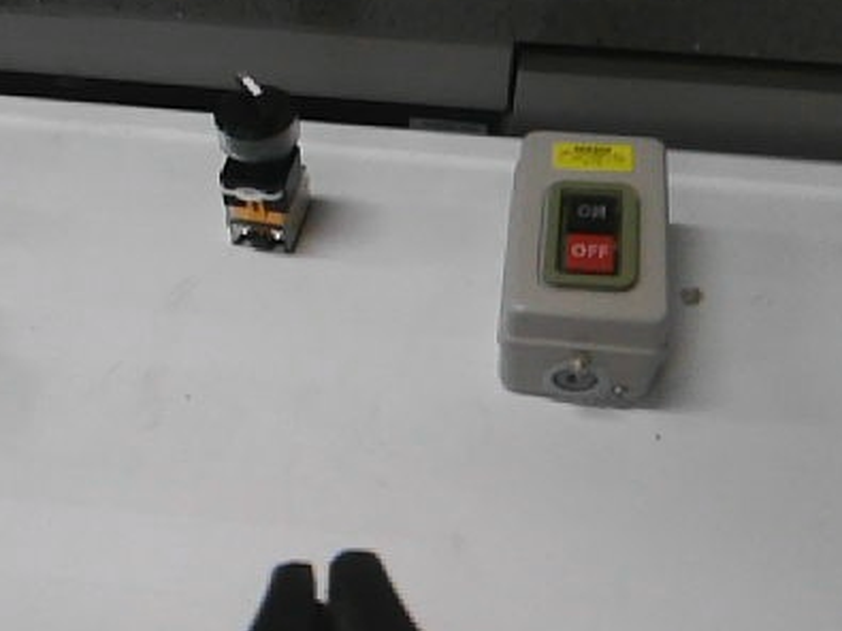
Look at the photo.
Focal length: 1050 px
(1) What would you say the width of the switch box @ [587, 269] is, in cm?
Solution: 5.7 centimeters
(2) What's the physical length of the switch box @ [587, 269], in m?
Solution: 0.106 meters
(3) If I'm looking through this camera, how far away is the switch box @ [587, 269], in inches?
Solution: 14.8 inches
